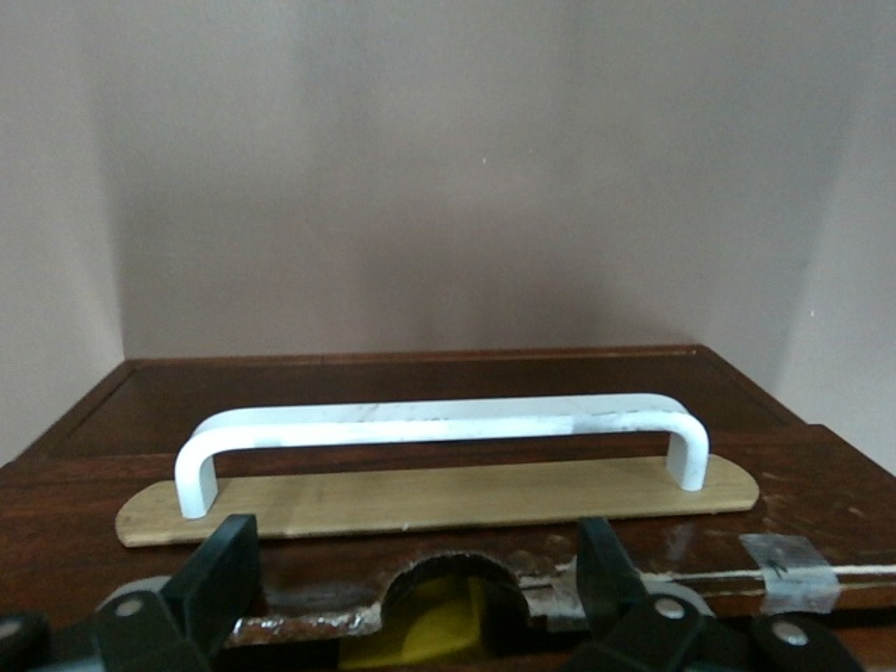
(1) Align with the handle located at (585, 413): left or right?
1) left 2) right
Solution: 2) right
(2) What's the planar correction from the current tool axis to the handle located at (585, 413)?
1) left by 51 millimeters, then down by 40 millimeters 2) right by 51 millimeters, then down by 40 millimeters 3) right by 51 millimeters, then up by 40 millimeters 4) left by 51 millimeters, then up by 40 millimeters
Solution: 3) right by 51 millimeters, then up by 40 millimeters
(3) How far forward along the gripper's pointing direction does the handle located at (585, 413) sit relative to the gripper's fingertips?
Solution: 7 millimeters
